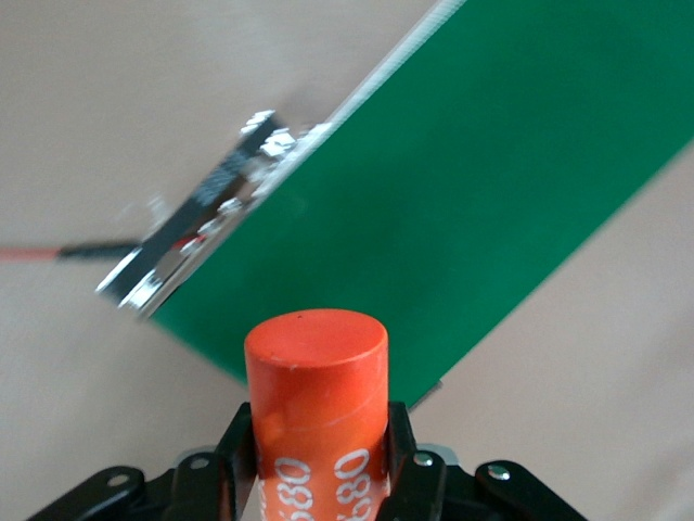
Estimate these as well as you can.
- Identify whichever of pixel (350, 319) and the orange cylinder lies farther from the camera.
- Pixel (350, 319).
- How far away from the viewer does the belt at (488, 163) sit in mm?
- About 215 mm.
